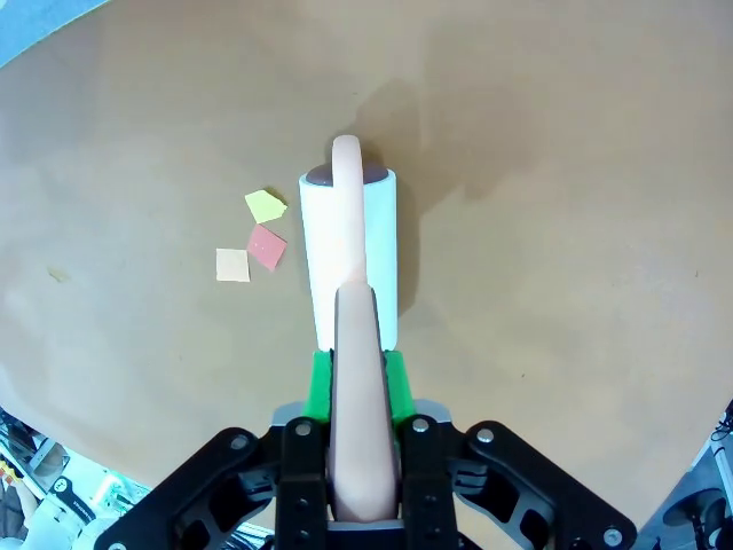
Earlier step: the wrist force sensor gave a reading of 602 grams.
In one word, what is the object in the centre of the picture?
Roller

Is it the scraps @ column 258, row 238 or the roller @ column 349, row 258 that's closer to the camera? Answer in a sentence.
Between the scraps @ column 258, row 238 and the roller @ column 349, row 258, the one more in the foreground is the roller.

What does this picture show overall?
A black gripper with green fingertips is over a brown surface with a white lint roller in the middle and a few small coloured paper pieces beside it.

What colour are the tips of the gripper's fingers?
Bright green

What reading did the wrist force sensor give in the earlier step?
The wrist force sensor read 602 grams.

